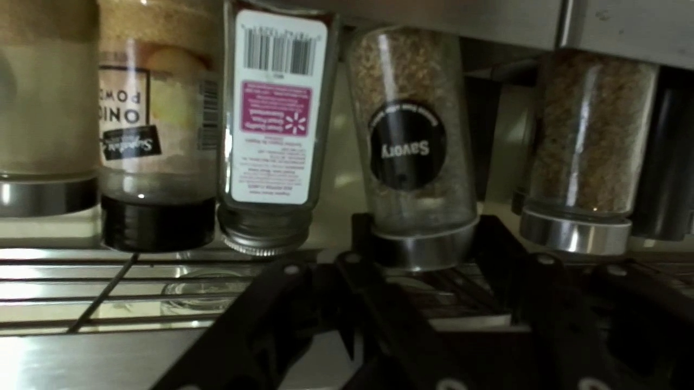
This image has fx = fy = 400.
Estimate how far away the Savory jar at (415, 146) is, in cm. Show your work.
True size ≈ 4.1 cm
Edges: (360, 154), (469, 140)
Size in the image = √((469 - 360)² + (154 - 140)²) = 110 px
Distance = focal length · true size / size in the image = 400 · 4.1 / 110 = 14.9 cm
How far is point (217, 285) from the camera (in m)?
0.179
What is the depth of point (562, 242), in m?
0.167
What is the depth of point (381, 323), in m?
0.088
